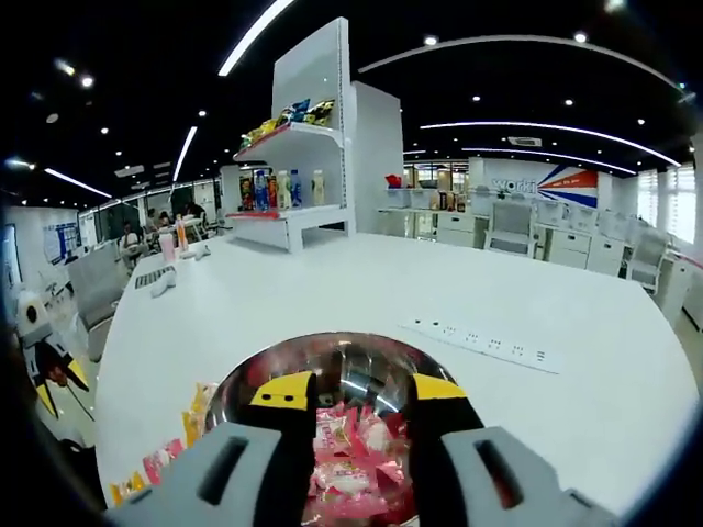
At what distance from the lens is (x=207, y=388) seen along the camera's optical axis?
220mm

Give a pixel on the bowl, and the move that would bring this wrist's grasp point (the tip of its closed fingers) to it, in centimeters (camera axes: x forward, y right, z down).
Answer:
[236, 387], offset (3.0, -11.9, 5.0)

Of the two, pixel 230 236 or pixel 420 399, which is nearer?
pixel 420 399

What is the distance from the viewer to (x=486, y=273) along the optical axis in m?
0.596

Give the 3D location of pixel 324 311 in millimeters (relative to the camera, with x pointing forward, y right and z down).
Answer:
(457, -75, 94)

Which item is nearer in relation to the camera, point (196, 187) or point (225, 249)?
point (225, 249)

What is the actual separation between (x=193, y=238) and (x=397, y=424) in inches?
246.12

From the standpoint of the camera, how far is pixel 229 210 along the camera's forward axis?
6756mm

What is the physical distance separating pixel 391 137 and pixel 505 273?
10.133ft

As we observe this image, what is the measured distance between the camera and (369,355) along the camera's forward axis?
0.665 feet

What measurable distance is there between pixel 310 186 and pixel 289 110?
0.417m

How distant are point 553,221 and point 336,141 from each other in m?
1.881

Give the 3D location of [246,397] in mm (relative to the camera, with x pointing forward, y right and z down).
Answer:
(153, -96, 112)

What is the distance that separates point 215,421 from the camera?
118 millimetres

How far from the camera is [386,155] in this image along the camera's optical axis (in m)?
2.950

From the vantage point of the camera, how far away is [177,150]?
377.3cm

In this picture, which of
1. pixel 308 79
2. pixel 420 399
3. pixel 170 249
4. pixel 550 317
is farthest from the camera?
pixel 308 79

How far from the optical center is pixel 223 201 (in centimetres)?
656.4
